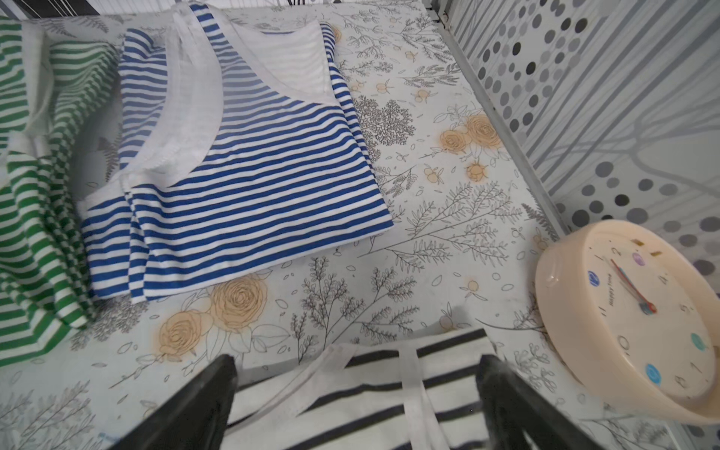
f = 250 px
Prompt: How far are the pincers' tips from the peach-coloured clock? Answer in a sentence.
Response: Right now, the peach-coloured clock is 0.206m from the gripper tips.

